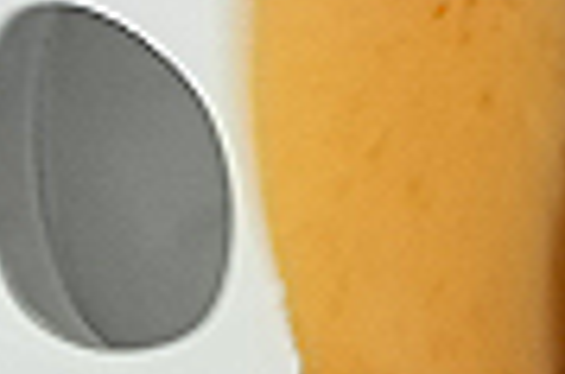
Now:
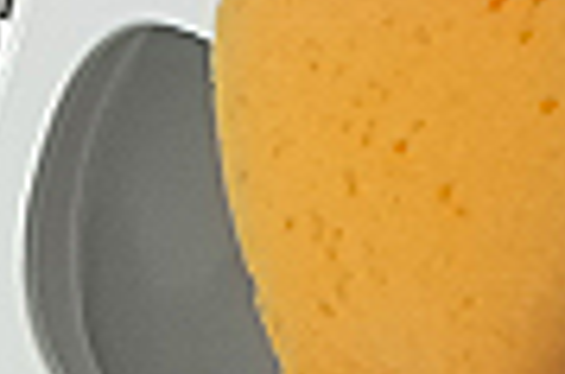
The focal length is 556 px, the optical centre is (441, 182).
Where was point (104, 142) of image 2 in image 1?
[36, 129]
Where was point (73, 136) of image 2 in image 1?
[7, 128]
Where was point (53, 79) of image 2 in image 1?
out of view
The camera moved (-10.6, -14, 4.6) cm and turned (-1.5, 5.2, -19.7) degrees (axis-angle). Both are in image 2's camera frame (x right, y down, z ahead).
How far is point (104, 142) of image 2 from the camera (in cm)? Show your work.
Same point in image 1: (36, 129)
Lens distortion: small
With the camera's turn undone = (36, 129) rotated by (1.5, -5.2, 19.7) degrees = (0, -43)
Disparity in y = -43 - 142 = -185 px
Pixels from centre = -43 - 182 = -225 px
Depth = (focal length * move down - pixels from centre * move ahead) / disparity = (556 * (-14) - (-225) * 4.6) / (-185) = (-7784 - (-1035)) / (-185) = -6749 / (-185) = 36.5 cm
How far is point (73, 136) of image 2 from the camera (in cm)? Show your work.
Same point in image 1: (7, 128)
Lens distortion: small
With the camera's turn undone = (7, 128) rotated by (1.5, -5.2, 19.7) degrees = (-31, -56)
Disparity in y = -56 - 136 = -192 px
Pixels from centre = -56 - 182 = -238 px
Depth = (focal length * move down - pixels from centre * move ahead) / disparity = (556 * (-14) - (-238) * 4.6) / (-192) = (-7784 - (-1094.8)) / (-192) = -6689.2 / (-192) = 34.8 cm
